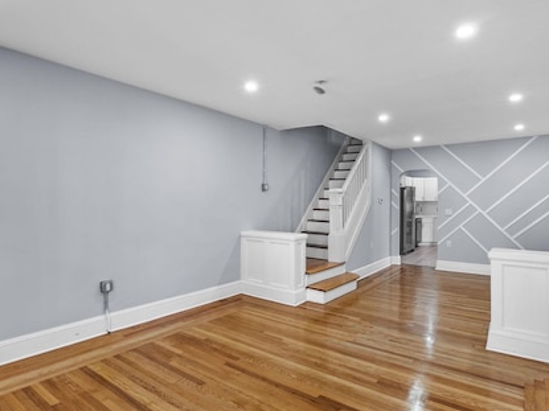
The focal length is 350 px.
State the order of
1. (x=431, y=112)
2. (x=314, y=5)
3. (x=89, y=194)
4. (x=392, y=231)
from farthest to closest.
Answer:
(x=392, y=231)
(x=431, y=112)
(x=89, y=194)
(x=314, y=5)

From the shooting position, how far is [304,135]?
646cm

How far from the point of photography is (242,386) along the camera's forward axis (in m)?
2.52

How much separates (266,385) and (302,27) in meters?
2.60

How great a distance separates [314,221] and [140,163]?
3.70 meters

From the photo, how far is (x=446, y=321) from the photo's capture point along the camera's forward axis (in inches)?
163

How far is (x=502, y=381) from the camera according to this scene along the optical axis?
2781 millimetres

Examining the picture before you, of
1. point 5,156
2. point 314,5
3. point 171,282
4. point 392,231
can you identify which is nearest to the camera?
point 314,5

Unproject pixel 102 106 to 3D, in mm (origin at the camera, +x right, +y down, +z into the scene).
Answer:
(-1734, -995, 3323)

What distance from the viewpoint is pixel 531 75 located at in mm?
3458

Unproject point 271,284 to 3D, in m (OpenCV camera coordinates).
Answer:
(-0.06, 1.08, 4.75)

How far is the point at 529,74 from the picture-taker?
3.42m

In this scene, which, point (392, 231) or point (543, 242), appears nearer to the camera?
point (543, 242)

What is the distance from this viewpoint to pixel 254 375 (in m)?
2.68

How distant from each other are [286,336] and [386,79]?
2.76 metres

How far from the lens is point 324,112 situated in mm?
4766

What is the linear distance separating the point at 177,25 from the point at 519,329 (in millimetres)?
3849

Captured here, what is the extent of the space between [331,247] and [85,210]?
12.2ft

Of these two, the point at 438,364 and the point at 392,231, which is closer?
the point at 438,364

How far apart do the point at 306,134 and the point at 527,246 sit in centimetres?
445

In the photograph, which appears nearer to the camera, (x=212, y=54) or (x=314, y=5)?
(x=314, y=5)

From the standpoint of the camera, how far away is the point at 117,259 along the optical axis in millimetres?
3467

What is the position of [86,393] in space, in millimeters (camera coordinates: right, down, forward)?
(-1320, 1312, 2328)
